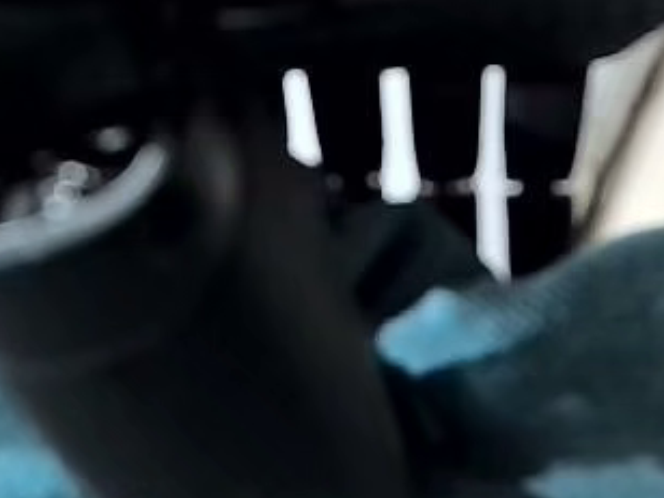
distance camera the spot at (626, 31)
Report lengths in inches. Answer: 2.8 inches
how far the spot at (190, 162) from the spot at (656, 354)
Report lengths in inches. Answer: 3.1 inches
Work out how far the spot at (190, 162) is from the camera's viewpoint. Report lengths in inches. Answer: 2.9 inches
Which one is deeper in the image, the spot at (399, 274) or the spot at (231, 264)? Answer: The spot at (399, 274)
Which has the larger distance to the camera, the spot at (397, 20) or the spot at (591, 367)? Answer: The spot at (591, 367)
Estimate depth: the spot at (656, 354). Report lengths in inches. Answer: 4.1 inches
